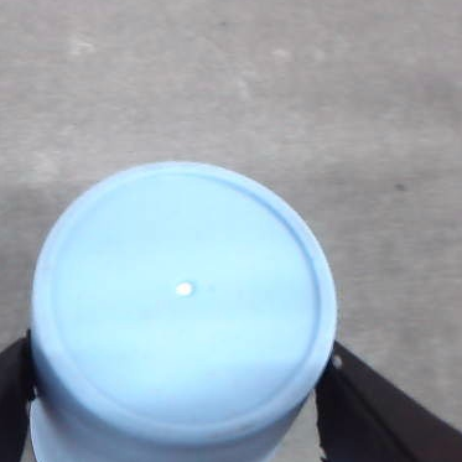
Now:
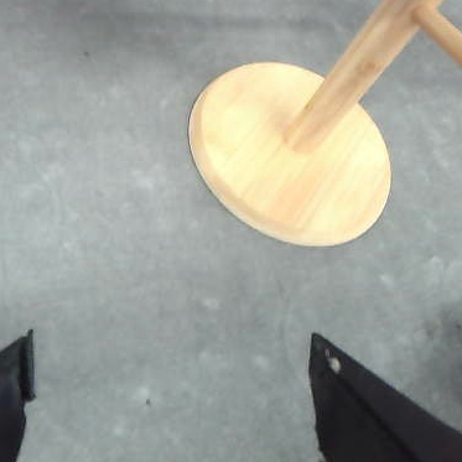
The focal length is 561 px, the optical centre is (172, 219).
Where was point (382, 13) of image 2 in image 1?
out of view
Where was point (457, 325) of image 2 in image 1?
out of view
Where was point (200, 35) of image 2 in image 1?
out of view
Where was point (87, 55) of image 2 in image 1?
[402, 188]
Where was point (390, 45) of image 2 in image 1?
out of view
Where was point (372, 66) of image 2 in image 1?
out of view
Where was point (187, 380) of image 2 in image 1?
out of view
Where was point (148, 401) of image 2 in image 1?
out of view
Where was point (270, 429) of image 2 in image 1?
out of view
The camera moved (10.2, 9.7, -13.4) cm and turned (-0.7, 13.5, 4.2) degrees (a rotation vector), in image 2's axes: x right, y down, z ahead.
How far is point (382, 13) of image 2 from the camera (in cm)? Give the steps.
Same point in image 1: out of view, so can't triangulate
Depth ≈ 30.5 cm
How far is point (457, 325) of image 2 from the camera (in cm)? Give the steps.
Same point in image 1: out of view, so can't triangulate
Depth ≈ 38.0 cm
